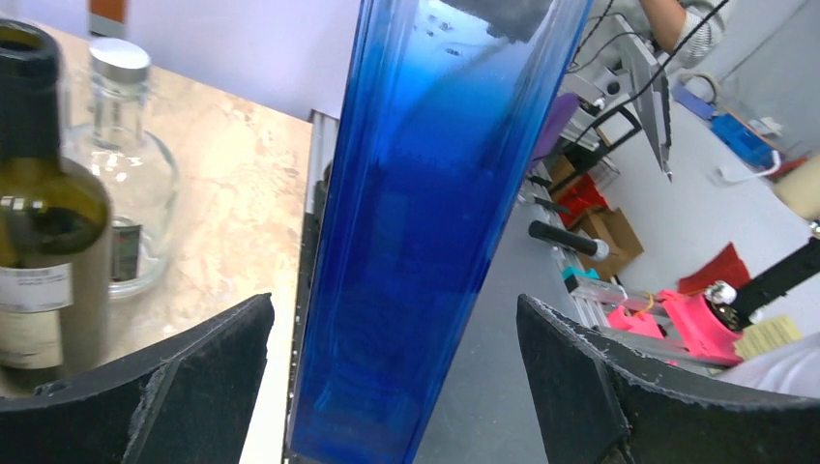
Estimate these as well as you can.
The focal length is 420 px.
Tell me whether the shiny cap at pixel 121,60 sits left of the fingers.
yes
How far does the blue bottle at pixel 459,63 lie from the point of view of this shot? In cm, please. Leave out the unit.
11.6
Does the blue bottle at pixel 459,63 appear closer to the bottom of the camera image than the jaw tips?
no
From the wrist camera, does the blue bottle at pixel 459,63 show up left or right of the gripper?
right
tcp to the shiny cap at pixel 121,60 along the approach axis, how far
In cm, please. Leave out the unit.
18.8
